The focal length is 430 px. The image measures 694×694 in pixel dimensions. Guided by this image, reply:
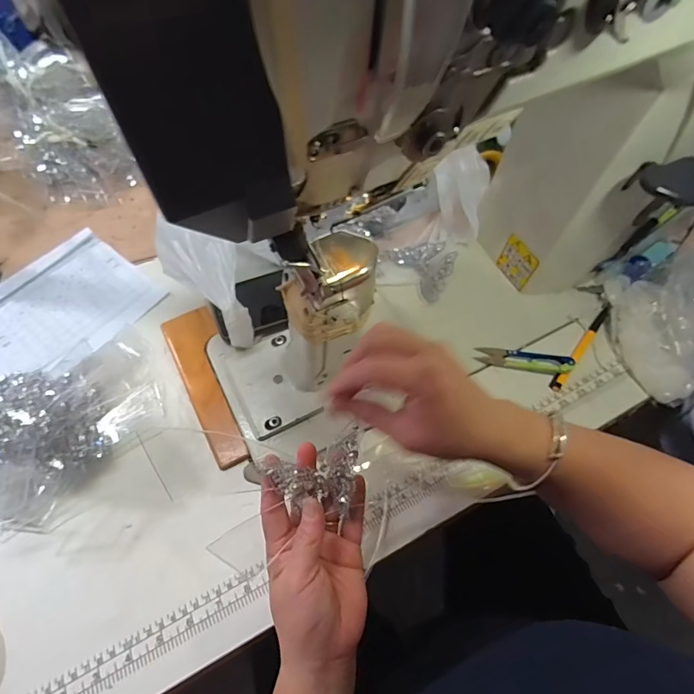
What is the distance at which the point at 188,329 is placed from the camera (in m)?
0.50

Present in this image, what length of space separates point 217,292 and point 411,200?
0.29m

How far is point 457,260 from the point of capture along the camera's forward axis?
0.56 metres

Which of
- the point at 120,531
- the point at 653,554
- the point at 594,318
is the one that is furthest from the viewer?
the point at 594,318

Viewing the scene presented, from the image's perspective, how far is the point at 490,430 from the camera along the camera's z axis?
0.28 meters

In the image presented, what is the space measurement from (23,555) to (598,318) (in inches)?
25.52

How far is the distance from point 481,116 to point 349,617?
0.33 meters

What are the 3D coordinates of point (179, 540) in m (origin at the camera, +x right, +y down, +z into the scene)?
(-0.155, 0.179, 0.400)

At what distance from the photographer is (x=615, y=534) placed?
0.996ft

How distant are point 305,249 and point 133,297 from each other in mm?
375

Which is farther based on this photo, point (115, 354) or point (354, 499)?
point (115, 354)

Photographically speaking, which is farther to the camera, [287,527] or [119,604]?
[119,604]

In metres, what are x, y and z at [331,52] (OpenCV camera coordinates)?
(-0.006, -0.108, 0.158)

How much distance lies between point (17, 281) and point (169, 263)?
30.3 centimetres

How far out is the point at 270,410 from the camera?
1.478 ft

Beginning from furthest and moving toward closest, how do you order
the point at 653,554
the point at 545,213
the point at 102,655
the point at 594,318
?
the point at 594,318, the point at 545,213, the point at 102,655, the point at 653,554

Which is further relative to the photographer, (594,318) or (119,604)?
(594,318)

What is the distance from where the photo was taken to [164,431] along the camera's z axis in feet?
1.50

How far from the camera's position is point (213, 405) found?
46.3cm

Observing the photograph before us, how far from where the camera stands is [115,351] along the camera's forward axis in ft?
1.67

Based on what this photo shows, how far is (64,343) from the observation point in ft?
1.75

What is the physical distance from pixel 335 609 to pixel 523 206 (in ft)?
1.43

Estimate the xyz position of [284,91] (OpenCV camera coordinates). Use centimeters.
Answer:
(-2.3, -9.4, 15.9)
